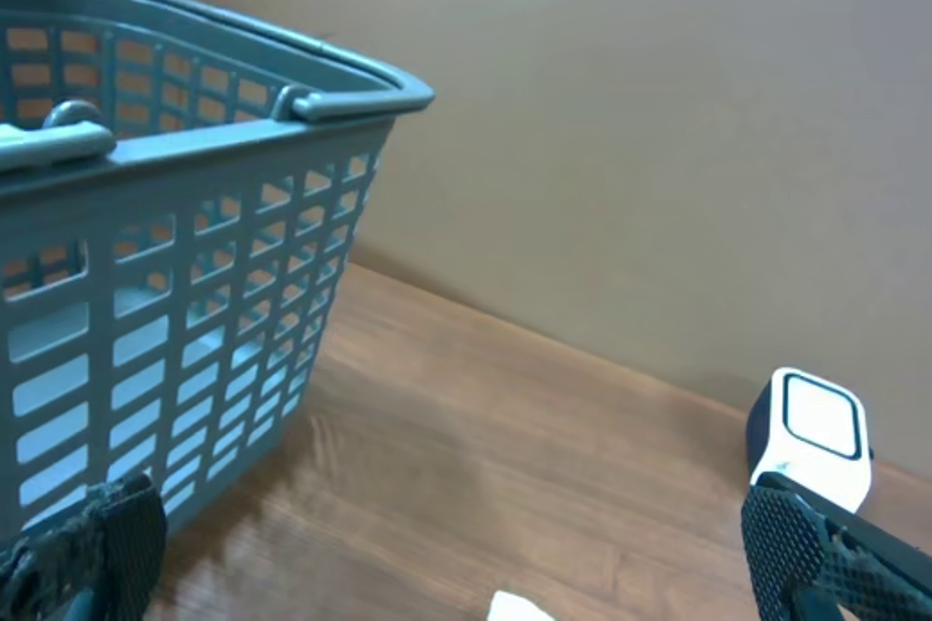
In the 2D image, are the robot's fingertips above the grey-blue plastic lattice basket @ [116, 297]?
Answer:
No.
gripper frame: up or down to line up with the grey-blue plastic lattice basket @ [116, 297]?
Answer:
Move the gripper down.
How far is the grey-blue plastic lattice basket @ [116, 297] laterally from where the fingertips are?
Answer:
That's 124 mm left.
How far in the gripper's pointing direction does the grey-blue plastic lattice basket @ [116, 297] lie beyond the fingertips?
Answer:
Approx. 120 mm.
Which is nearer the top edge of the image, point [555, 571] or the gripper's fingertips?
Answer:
The gripper's fingertips are closer to the top edge than point [555, 571].
